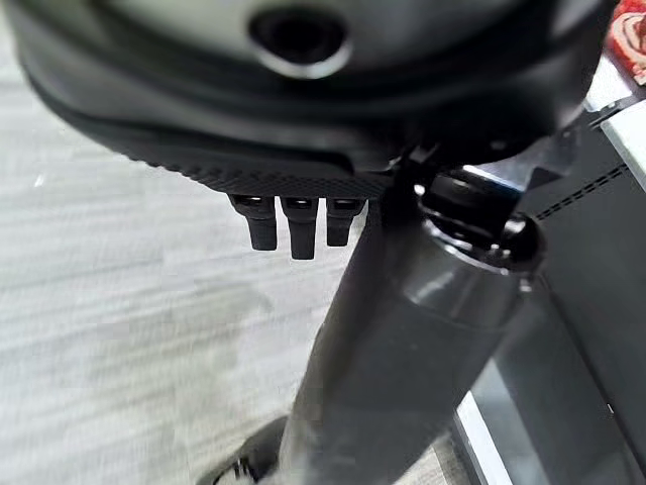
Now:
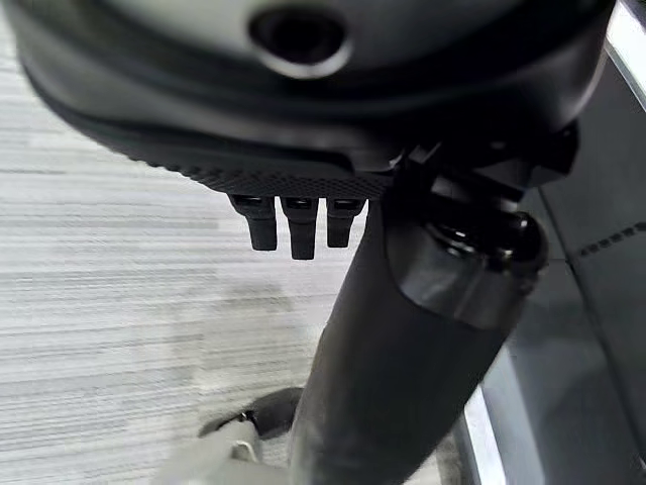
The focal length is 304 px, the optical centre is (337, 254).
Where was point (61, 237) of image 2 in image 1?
[2, 322]
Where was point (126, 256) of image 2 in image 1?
[81, 326]
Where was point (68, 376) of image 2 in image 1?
[51, 470]
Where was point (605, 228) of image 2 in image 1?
[554, 201]
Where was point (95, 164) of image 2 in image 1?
[21, 230]
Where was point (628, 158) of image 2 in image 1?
hidden
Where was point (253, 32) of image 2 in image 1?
on the gripper
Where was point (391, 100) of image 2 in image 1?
on the gripper
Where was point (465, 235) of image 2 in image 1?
on the gripper
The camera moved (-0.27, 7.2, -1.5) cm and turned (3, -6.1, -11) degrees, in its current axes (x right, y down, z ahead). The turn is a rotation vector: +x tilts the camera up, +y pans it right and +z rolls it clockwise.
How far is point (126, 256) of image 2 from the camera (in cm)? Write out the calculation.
Match in image 1: (81, 326)
Lens distortion: small
Without the rotation = (81, 326) rotated by (-3, 6.1, 11) degrees = (120, 293)
Shift in y = 293 - 256 = 37 px
Pixels from centre = 293 - 254 = 39 px
Depth = (focal length * move down - pixels from centre * move ahead) / shift = (304 * 7.2 - 39 * (-1.5)) / 37 = (2188.8 - (-58.5)) / 37 = 2247.3 / 37 = 60.7 cm
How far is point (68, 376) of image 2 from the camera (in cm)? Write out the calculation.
Match in image 1: (51, 470)
Lens distortion: too large to triangulate
Estimated depth: about 52.2 cm
